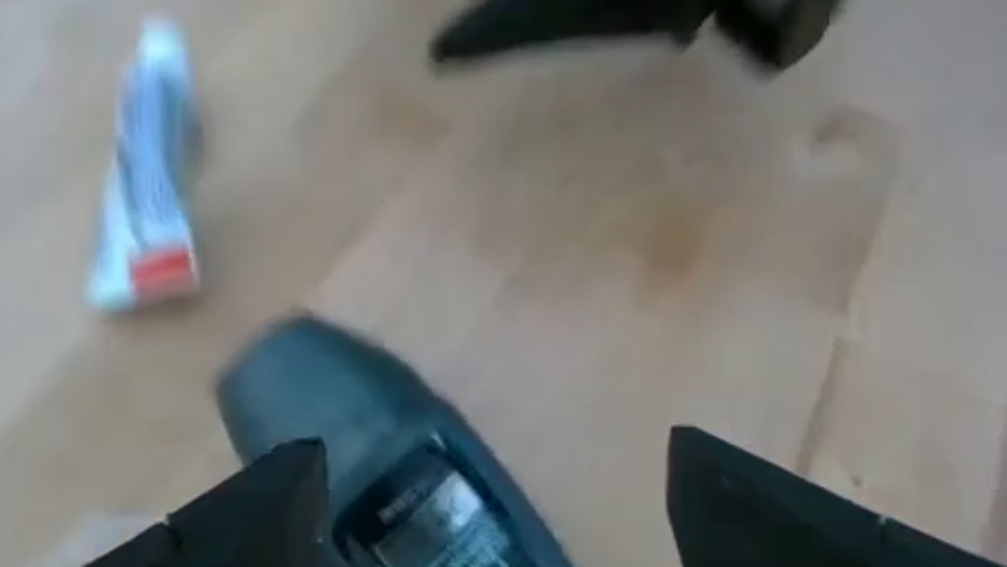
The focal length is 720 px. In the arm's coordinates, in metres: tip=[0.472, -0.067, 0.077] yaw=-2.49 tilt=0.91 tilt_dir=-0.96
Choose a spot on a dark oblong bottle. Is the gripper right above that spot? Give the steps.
Dark oblong bottle: at (425, 530)
Going straight down, the gripper lands at: (468, 523)
Error right in the image ≈ -0.008 m
Error up in the image ≈ -0.001 m
Image right, in the arm's axes = (cos(yaw), sin(yaw)) = (cos(-2.49), sin(-2.49)) = (-0.795, -0.606)
Image up, in the arm's axes = (-sin(yaw), cos(yaw)) = (0.606, -0.795)
Move = error right × image right + error up × image up = -0.008 × (-0.795, -0.606) + (-0.001) × (0.606, -0.795) = (0.006, 0.006) m
Target = tip + move = (0.472, -0.067) + (0.006, 0.006) = (0.478, -0.061) m
Length of the move = √(0.006² + 0.006²) = 0.008 m
Lined up (within 0.02 m)? 0.008 < 0.02, so yes
